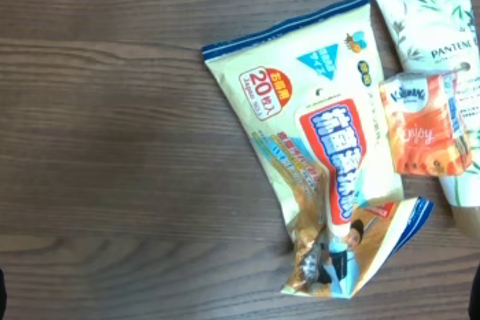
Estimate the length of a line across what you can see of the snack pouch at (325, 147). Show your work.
Actual size ~ 19.8 cm
Opposite edges: (284, 22), (368, 278)
Apparent size = sqrt((368 - 284)**2 + (278 - 22)**2) = 269 px
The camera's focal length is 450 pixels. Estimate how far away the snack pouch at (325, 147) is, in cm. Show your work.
Distance = focal length * actual size / apparent size = 450 * 19.8 / 269 = 33.1 cm
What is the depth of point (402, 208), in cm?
33.0
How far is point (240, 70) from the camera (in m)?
0.329
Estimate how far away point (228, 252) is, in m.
0.370
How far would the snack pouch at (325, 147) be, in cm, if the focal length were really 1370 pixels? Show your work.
Distance = focal length * actual size / apparent size = 1370 * 19.8 / 269 = 100.8 cm
